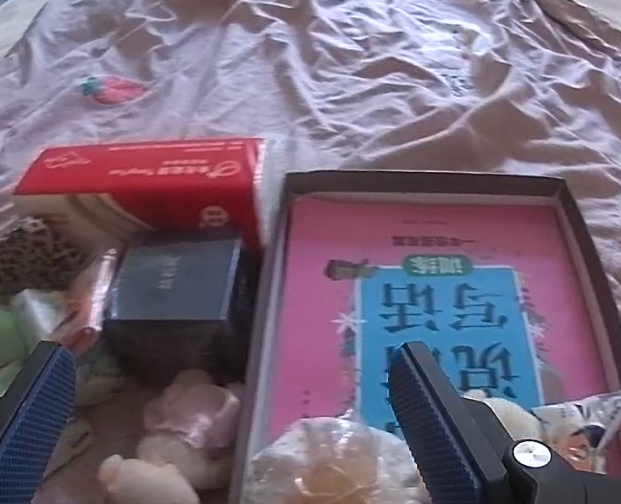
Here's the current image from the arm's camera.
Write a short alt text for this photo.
Gripper above assorted items on a bedsheet
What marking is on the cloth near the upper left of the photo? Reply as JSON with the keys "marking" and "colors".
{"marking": "strawberry-like print", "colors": ["red", "green"]}
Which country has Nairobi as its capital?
Kenya
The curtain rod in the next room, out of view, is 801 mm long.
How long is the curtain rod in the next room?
The curtain rod is 801 mm long.
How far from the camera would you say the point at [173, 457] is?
25 centimetres.
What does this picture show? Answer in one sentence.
Two dark gripper fingers reach over a pale, wrinkled cloth holding a red package, a dark box, a small pinkish toy-like figure, and an open tray with a pink and blue book and some plastic-wrapped items in it.
